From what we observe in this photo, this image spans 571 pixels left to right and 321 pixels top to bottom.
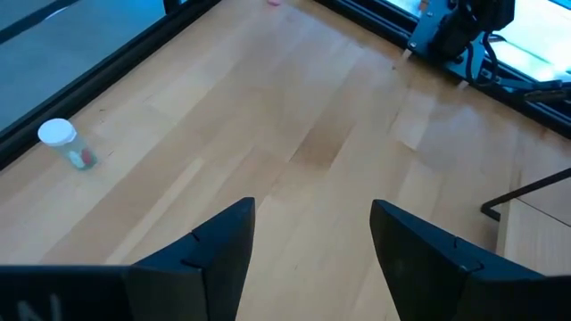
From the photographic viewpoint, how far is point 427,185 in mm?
386

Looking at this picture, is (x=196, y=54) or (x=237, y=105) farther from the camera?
(x=196, y=54)

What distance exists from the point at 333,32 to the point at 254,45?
14.3 cm

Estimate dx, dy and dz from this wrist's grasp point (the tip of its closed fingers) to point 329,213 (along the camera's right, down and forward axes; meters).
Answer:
(0.039, 0.041, 0.233)

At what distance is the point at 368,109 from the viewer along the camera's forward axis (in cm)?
42.7

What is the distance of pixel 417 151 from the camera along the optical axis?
40.8 cm

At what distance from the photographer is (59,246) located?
27.6 centimetres

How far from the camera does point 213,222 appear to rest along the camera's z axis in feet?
0.268

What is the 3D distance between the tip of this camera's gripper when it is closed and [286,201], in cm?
23.2

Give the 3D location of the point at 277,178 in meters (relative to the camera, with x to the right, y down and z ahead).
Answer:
(-0.013, 0.019, 0.350)

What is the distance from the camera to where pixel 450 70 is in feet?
1.557

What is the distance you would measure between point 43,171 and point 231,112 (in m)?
0.215

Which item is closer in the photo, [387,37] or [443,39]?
[443,39]

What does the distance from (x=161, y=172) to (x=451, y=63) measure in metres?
0.479

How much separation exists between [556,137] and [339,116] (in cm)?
38.1

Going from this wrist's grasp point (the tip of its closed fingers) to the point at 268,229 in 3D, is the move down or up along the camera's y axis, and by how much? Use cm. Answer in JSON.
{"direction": "down", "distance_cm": 5.5}

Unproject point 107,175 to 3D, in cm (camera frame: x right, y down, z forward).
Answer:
(-19.9, 1.4, 31.5)

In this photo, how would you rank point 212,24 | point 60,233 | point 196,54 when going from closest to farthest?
1. point 60,233
2. point 196,54
3. point 212,24

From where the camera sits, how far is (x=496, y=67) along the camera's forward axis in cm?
47.6

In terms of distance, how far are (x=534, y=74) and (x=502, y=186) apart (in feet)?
0.978

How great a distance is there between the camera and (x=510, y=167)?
1.403 ft

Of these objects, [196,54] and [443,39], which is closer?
[196,54]

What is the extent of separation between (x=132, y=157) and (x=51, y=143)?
8.1 centimetres

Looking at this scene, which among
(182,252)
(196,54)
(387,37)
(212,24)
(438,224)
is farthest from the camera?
(387,37)

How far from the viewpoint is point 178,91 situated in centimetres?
38.1

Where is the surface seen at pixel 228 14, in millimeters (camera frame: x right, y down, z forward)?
(-97, -241, 466)

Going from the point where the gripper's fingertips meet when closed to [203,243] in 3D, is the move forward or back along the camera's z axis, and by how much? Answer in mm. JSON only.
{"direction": "back", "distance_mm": 41}
